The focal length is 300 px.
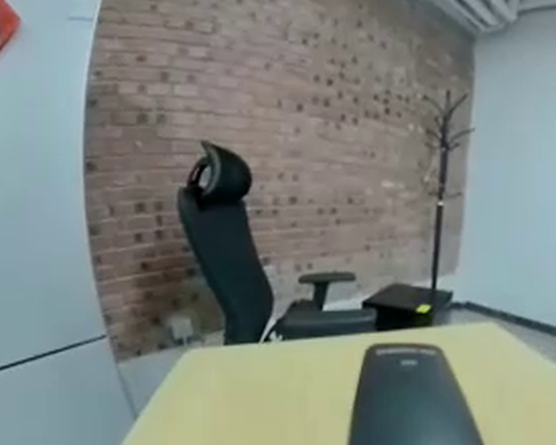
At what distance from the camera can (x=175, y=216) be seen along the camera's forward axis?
140.9 centimetres

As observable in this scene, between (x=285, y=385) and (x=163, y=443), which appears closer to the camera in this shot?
(x=163, y=443)

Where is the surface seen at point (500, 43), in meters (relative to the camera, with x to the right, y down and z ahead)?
(1.657, -1.667, 2.100)

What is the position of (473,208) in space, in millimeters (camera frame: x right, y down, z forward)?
(1652, -204, 2349)

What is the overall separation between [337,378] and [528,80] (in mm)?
2745

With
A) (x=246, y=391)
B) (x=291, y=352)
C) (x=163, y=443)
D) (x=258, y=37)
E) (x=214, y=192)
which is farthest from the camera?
(x=258, y=37)

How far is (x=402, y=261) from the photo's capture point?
211.0cm

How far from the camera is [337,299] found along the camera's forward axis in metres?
1.855

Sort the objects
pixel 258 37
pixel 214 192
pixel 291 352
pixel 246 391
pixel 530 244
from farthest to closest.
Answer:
pixel 530 244, pixel 258 37, pixel 214 192, pixel 291 352, pixel 246 391

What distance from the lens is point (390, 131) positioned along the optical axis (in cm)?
194.8

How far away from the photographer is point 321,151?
67.95 inches

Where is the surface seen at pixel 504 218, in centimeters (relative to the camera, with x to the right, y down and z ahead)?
(179.6, -12.8, 208.6)

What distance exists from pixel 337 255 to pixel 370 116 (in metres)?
0.865

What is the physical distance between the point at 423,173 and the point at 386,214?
482 millimetres

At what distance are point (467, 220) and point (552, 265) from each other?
0.871 m

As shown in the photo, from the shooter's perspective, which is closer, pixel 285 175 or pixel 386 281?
pixel 285 175

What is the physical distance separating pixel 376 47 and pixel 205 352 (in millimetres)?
1967

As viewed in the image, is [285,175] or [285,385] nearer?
[285,385]

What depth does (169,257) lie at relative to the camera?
1402 millimetres

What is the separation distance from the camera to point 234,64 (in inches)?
58.05

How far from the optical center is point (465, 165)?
2400mm

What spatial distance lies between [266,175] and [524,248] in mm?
2020

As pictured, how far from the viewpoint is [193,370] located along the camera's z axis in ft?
1.537
